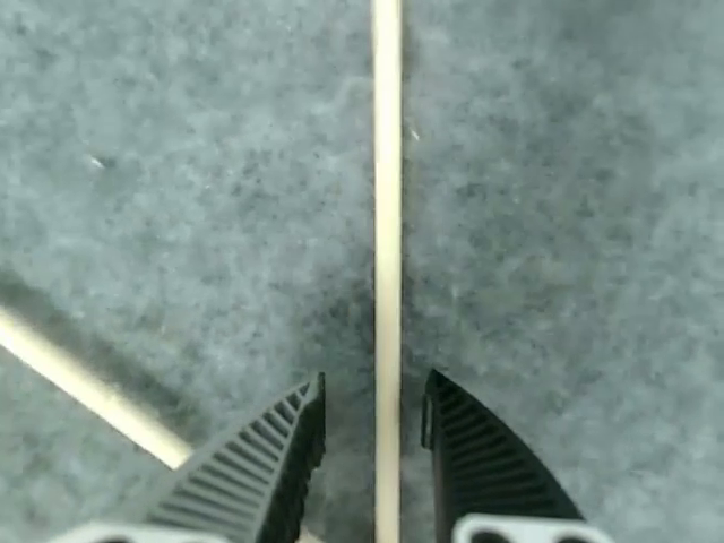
depth of the spot at pixel <596, 115>
Use centimetres.
about 11.4 centimeters
Depth estimate for the spot at pixel <301, 220>, please. Use centimetres.
about 12.1 centimeters
The spot at pixel <528, 316> nearer to the lens than the spot at pixel <71, 50>? Write 1 for yes and 0 for no.
0
depth from camera for the wooden chopstick near <387, 226>
Use centimetres.
about 11.8 centimeters
